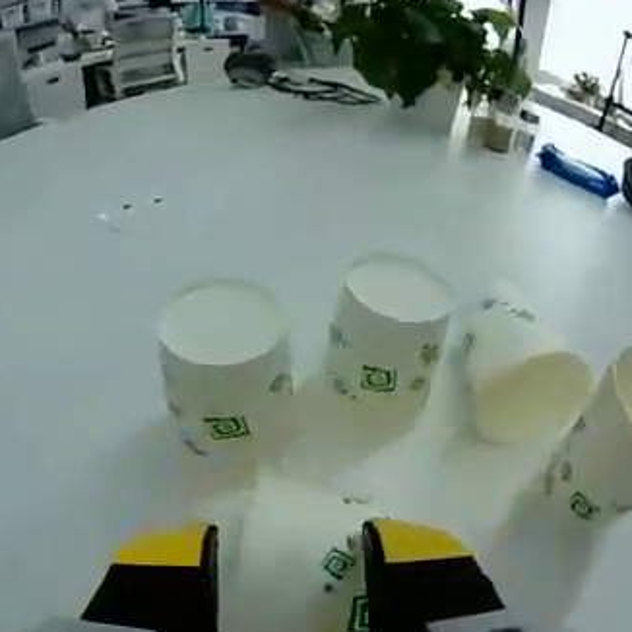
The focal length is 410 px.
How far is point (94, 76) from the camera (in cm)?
214.2
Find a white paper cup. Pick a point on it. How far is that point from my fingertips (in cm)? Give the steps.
Where the fingertips would meet: at (278, 495), depth ≈ 12.4 cm
White paper cup: at (394, 309), depth ≈ 17.5 cm
Forward = object depth - fingertip depth = 17.5 - 12.4 = 5.1 cm
Right of the fingertips ≈ 5.0 cm
Down from the fingertips ≈ -6.2 cm
Total distance = √(forward² + right² + down²) = √(5.1² + 5.0² + (-6.2)²) = 9.5 cm
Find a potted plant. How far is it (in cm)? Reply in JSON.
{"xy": [427, 51], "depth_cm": 54.1}
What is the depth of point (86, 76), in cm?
208.6
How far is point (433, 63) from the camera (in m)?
0.564
